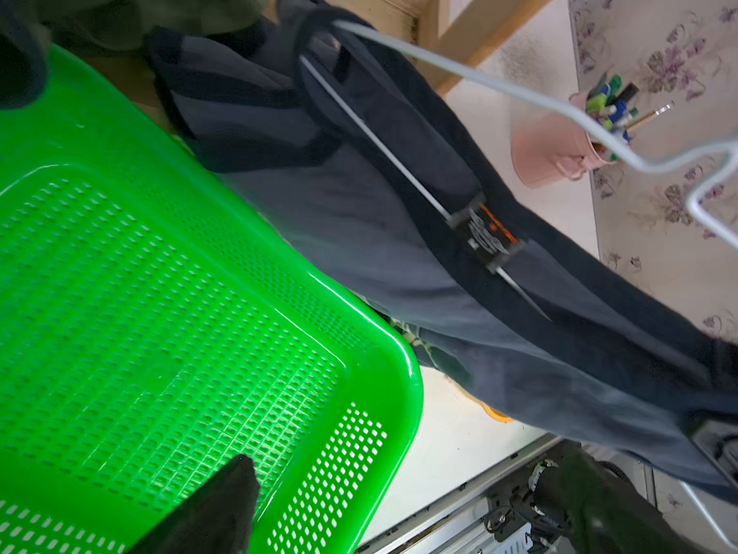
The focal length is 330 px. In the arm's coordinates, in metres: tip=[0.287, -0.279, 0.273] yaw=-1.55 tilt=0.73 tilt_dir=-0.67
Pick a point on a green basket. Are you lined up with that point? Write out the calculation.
Green basket: at (158, 345)
Going straight down, the gripper lands at: (282, 358)
Error right in the image: about -0.099 m
Error up in the image: about 0.018 m
Image right, in the arm's axes = (cos(yaw), sin(yaw)) = (cos(-1.55), sin(-1.55)) = (0.021, -1.000)
Image up, in the arm's axes = (-sin(yaw), cos(yaw)) = (1.000, 0.021)
Move = error right * image right + error up * image up = -0.099 * (0.021, -1.000) + 0.018 * (1.000, 0.021) = (0.016, 0.099) m
Goal = tip + move = (0.287, -0.279) + (0.016, 0.099) = (0.303, -0.180) m
Distance to move = sqrt(0.016^2 + 0.099^2) = 0.100 m
Lined up (within 0.02 m)? 0.100 >= 0.02, so no
